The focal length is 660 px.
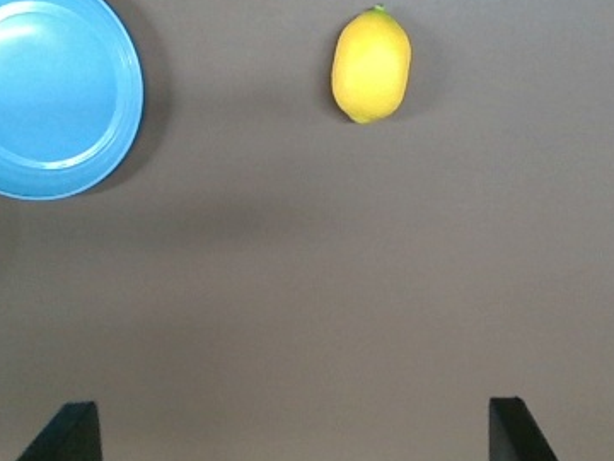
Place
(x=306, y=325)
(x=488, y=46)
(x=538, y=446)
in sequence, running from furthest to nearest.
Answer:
(x=306, y=325), (x=488, y=46), (x=538, y=446)

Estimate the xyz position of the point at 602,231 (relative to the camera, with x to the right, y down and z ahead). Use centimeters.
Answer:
(26.7, 0.1, 58.4)

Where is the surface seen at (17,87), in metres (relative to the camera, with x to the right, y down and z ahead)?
(-0.253, -0.125, 0.579)

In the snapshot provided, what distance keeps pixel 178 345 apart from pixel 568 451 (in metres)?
0.398

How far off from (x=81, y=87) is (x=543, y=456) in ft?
1.758

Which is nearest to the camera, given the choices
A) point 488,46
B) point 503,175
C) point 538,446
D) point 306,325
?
point 538,446

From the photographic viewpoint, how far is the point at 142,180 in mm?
604

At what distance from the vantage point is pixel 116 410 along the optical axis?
68.7 cm

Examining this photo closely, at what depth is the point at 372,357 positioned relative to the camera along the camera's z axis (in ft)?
2.112

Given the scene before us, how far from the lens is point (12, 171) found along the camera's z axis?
597 millimetres

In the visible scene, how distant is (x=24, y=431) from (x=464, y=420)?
44.4cm

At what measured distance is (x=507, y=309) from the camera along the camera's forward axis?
2.022 feet

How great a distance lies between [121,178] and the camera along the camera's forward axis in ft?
1.988

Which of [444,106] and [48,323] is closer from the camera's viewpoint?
[444,106]

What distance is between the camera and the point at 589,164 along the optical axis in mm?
566

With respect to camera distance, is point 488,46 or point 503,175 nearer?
point 488,46

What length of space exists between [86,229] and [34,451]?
0.519 meters

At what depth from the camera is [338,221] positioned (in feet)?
1.975

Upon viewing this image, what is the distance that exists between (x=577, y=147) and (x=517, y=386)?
0.238m

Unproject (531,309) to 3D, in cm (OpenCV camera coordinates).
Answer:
(20.9, 7.3, 61.4)

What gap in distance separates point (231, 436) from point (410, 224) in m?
0.284

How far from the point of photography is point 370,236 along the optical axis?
0.604m
